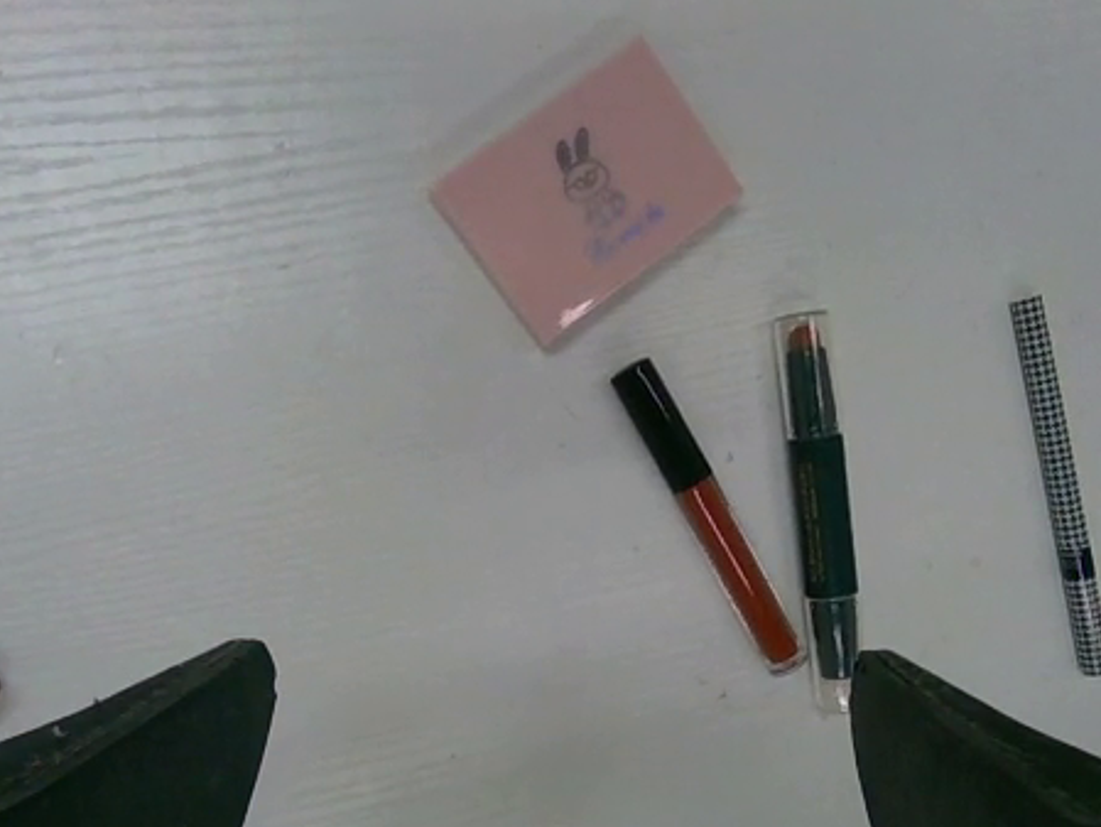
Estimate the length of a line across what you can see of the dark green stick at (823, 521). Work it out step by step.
Real size: about 12.1 cm
Edge pixels: (800, 315), (844, 708)
Apparent size = sqrt((844 - 800)^2 + (708 - 315)^2) = 395 px
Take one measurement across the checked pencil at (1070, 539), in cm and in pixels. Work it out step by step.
Real size: about 12.8 cm
Edge pixels: (1025, 299), (1097, 675)
Apparent size = sqrt((1097 - 1025)^2 + (675 - 299)^2) = 383 px
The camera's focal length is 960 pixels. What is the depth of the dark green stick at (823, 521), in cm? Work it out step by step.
Distance from the camera = focal length * real size / apparent size = 960 * 12.1 / 395 = 29.4 cm
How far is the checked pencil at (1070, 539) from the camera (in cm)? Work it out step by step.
Distance from the camera = focal length * real size / apparent size = 960 * 12.8 / 383 = 32.1 cm
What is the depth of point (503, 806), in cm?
28.3
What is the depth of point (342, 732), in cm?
27.0
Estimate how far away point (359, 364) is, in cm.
26.0
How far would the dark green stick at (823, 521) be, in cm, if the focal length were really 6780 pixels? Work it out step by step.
Distance from the camera = focal length * real size / apparent size = 6780 * 12.1 / 395 = 207.7 cm
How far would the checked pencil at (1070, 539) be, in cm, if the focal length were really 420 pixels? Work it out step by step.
Distance from the camera = focal length * real size / apparent size = 420 * 12.8 / 383 = 14.0 cm
